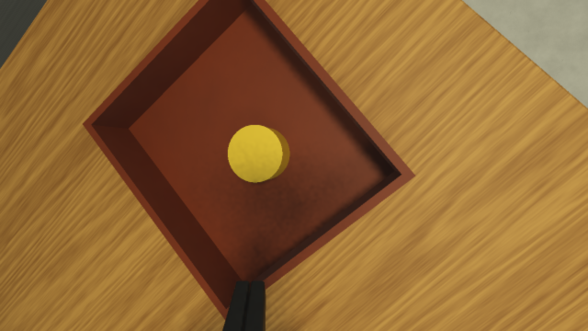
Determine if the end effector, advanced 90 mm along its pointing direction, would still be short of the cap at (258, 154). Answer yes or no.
Yes
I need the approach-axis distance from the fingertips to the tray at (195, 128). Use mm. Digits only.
154
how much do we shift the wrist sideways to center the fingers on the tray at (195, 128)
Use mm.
left 68
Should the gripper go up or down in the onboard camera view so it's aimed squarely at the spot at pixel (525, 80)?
up
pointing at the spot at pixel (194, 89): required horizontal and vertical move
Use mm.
left 69 / up 31
